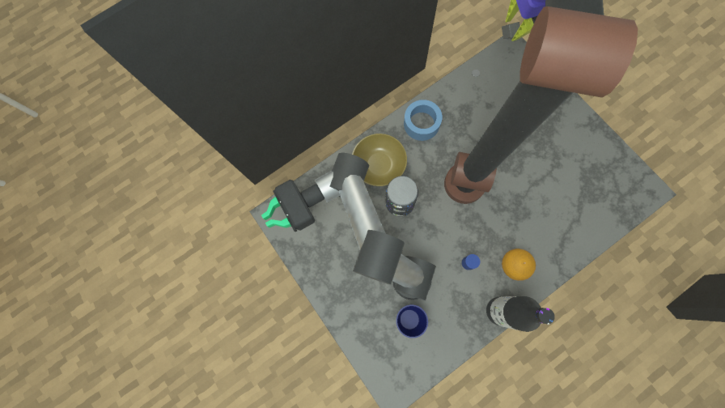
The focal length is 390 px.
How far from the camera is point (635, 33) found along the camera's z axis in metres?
0.43

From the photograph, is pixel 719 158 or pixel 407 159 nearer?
pixel 407 159

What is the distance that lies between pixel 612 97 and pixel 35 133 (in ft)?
9.46

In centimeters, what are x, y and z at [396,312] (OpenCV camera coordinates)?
(9.3, 29.2, 105.6)

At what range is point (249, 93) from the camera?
4.201ft

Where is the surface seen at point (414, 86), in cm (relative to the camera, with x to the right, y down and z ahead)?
(26.1, -58.8, 195.1)

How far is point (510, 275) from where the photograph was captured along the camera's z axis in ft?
3.33

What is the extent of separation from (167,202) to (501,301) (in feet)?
5.21

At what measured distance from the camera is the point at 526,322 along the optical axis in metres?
0.82

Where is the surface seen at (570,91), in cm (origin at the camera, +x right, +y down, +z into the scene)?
(25.5, -13.8, 47.8)

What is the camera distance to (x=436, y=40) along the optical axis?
6.580 feet

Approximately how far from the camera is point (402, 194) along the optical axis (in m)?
1.00

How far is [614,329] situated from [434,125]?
1.25m

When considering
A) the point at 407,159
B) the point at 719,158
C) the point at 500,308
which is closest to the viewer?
the point at 500,308

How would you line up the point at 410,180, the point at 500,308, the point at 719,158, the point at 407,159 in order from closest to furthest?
the point at 500,308 < the point at 410,180 < the point at 407,159 < the point at 719,158

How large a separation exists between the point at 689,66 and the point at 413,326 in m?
1.97

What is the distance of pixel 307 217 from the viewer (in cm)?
85.8

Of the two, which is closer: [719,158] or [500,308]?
[500,308]

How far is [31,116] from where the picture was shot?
2.00 m

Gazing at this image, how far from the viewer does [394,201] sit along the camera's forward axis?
994 millimetres

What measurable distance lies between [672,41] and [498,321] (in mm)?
1899

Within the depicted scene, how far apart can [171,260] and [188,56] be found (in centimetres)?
110.7

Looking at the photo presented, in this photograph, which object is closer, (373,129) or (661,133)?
(373,129)
